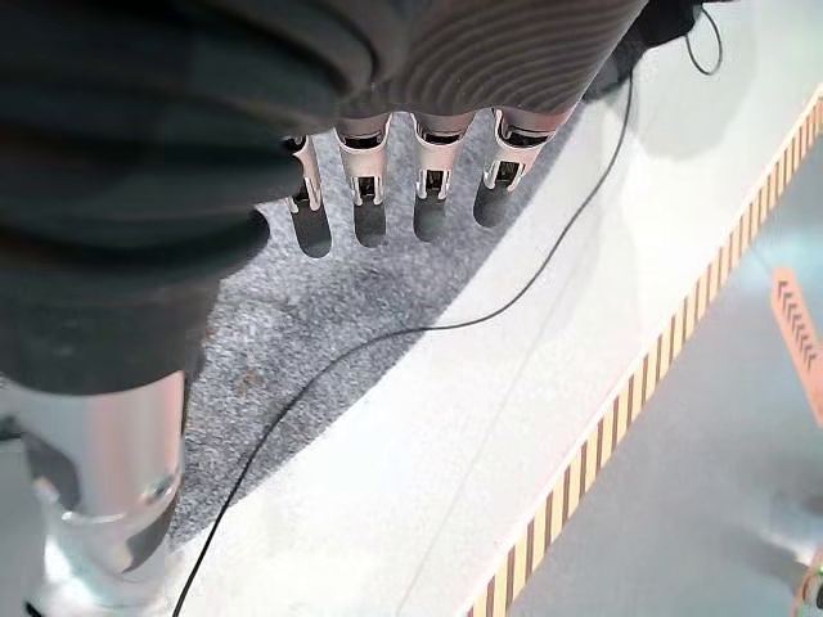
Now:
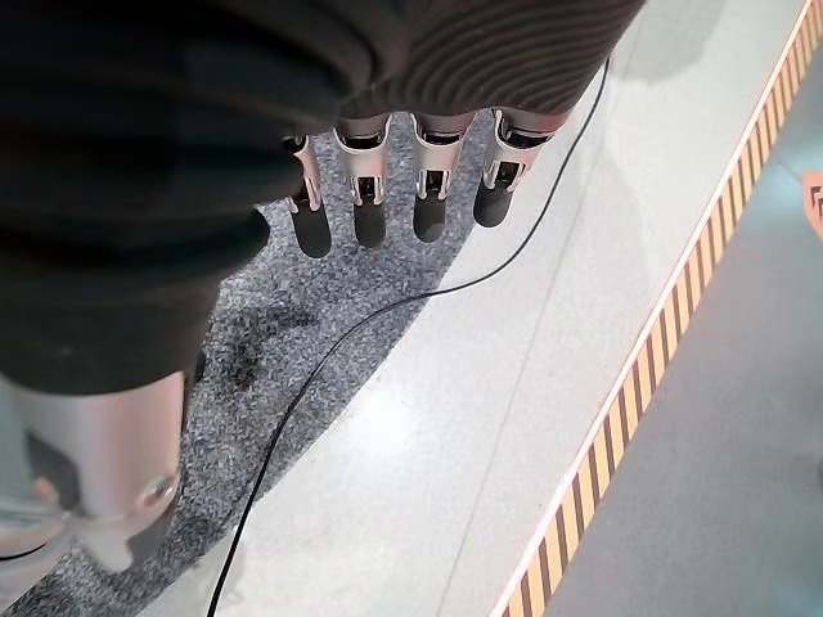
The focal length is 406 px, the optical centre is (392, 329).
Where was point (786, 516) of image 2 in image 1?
[714, 581]
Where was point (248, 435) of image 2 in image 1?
[233, 440]
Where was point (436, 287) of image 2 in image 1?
[434, 323]
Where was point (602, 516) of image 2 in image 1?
[550, 560]
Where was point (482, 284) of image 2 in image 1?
[476, 326]
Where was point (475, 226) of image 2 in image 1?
[479, 271]
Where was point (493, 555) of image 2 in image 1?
[445, 587]
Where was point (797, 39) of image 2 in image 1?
[791, 144]
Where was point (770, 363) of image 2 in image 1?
[720, 437]
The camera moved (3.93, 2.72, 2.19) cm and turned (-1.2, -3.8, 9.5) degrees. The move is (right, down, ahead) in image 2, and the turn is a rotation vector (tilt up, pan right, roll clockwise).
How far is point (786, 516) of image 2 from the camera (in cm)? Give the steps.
Same point in image 1: (714, 581)
Lens distortion: small
Without the rotation = (714, 581) rotated by (1.2, 3.8, -9.5) degrees = (795, 523)
Parallax in x = 795 - 786 = 9 px, too small to triangulate
Estimated depth ~ 91.8 cm
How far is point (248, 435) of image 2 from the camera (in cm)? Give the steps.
Same point in image 1: (233, 440)
Lens distortion: small
Without the rotation = (233, 440) rotated by (1.2, 3.8, -9.5) degrees = (283, 450)
Parallax in x = 283 - 248 = 35 px
Pixels from centre = 283 - 392 = -109 px
Depth = (focal length * move right - pixels from centre * move ahead) / parallax = (406 * 3.93 - (-109) * 2.19) / 35 = (1595.58 - (-238.71)) / 35 = 1834.29 / 35 = 52.4 cm
